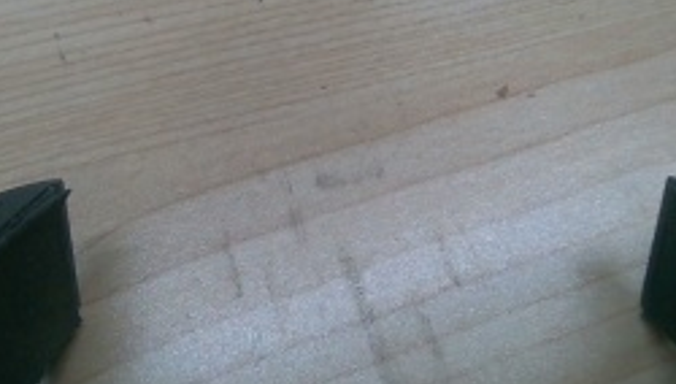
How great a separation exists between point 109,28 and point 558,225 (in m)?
0.097

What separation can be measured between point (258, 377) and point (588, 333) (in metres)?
0.054

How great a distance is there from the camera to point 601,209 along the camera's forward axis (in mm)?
109

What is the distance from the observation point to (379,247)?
104 mm

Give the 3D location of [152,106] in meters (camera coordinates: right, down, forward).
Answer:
(-0.037, -0.017, 0.113)

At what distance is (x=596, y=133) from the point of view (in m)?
0.116

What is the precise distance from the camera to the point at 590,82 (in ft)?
0.395

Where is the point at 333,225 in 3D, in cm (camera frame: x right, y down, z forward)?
(-0.1, 0.6, 10.5)

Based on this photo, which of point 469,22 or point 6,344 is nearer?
point 6,344

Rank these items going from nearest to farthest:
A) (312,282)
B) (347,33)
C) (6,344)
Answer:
(6,344)
(312,282)
(347,33)

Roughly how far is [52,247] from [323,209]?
0.046 m

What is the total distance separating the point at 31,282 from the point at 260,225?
0.041m

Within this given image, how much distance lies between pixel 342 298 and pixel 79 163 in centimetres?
5.5

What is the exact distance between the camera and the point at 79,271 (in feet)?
0.322

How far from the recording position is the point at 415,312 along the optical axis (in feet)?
0.327

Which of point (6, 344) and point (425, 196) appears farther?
point (425, 196)

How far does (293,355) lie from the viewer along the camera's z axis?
0.096 metres

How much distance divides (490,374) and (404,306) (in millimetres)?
17

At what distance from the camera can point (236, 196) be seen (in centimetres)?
10.6

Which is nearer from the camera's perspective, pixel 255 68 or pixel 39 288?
pixel 39 288

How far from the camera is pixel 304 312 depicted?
0.098 meters

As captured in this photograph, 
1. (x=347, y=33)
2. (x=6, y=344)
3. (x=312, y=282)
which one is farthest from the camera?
(x=347, y=33)

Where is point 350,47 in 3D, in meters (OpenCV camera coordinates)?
(0.002, -0.030, 0.121)
